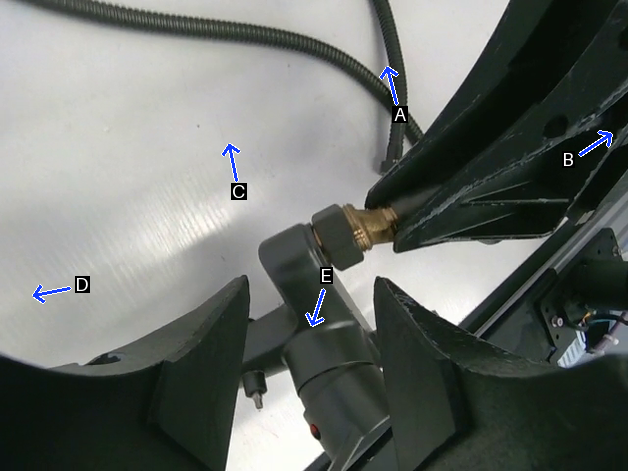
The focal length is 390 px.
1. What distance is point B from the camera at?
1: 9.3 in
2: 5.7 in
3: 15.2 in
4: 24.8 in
2
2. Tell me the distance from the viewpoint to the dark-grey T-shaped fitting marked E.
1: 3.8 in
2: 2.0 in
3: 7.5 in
3
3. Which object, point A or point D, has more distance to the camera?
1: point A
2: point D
1
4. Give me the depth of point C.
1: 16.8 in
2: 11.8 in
2
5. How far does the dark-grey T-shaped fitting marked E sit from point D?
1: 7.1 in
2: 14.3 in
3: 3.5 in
1
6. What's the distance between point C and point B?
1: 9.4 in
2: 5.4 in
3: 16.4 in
1
